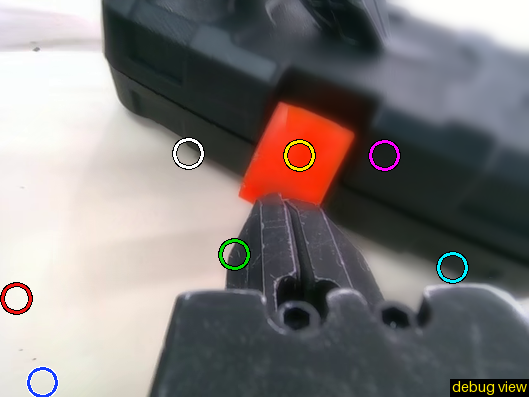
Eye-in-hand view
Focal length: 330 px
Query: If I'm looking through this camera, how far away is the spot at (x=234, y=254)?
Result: about 2.7 in
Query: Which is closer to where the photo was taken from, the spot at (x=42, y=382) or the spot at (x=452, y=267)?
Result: the spot at (x=42, y=382)
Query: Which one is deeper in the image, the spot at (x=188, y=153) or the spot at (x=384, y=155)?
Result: the spot at (x=188, y=153)
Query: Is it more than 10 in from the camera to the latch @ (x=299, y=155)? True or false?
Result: false
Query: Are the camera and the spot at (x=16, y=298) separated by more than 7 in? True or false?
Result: false
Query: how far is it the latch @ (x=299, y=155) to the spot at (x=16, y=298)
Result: about 4.2 in
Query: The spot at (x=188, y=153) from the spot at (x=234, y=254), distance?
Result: about 4.2 in
